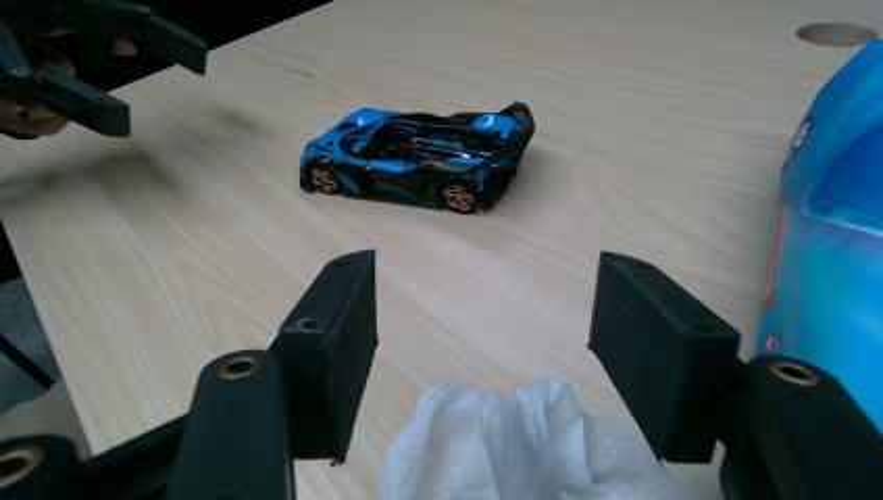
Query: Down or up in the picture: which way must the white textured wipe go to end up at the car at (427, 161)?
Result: Up
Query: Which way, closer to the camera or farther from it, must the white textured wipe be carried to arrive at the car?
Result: Farther
